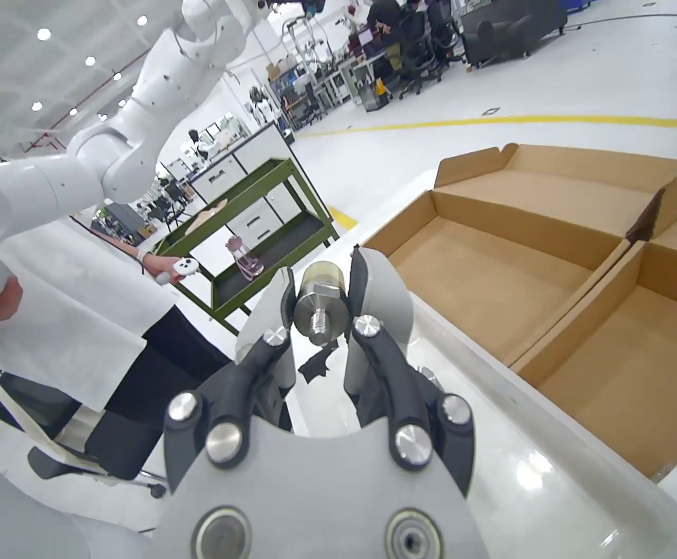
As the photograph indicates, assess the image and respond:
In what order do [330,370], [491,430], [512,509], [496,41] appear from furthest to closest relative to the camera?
[496,41]
[330,370]
[491,430]
[512,509]

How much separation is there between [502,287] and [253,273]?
1.032 meters

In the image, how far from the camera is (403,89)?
146.44 inches

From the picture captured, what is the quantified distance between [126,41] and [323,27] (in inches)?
145.12

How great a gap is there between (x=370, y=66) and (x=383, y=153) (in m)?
2.023

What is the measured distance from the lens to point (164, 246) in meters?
1.076

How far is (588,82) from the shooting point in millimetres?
1526

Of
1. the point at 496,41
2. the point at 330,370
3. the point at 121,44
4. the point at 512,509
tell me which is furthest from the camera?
the point at 121,44

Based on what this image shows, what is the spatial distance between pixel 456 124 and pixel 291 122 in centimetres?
448.6

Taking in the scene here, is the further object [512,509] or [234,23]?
[234,23]

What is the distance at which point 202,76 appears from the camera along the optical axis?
423 millimetres

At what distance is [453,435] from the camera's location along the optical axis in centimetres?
6.3

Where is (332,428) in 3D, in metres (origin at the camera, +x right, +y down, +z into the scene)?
(0.001, 0.224, 0.353)

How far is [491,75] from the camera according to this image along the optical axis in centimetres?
253.5

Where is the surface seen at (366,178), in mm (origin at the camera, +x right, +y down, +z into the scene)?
(323, -876, 2389)

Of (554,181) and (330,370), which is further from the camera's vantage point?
(554,181)

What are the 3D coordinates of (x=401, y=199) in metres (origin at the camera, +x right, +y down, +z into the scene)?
(0.177, -0.181, 0.645)

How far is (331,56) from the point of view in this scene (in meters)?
4.677

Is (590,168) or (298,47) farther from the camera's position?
(298,47)

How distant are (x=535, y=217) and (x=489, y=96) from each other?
105.21 inches

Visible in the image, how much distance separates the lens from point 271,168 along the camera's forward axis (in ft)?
3.919

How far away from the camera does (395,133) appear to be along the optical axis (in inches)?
109.70

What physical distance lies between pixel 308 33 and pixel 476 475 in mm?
6644
